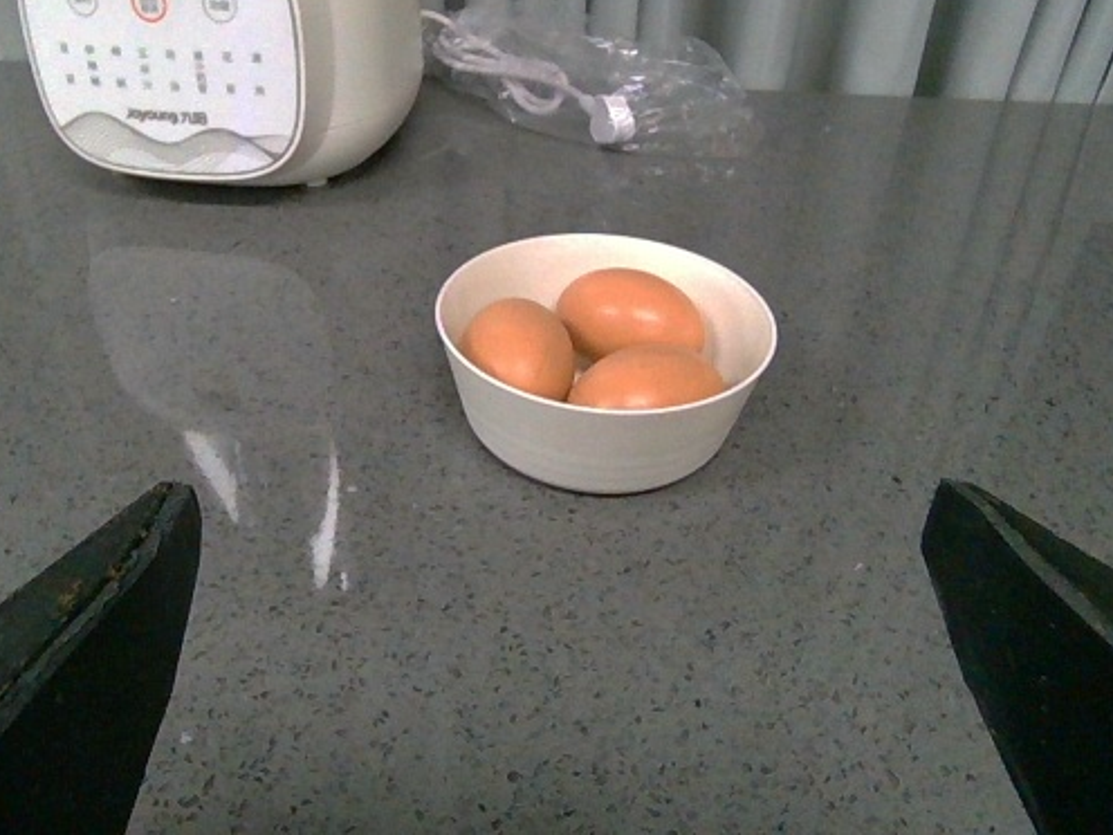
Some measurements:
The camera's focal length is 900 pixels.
Could you tell me whether the white bowl would fit into a gap 0.17 m wide?
Options: Yes | No
Yes

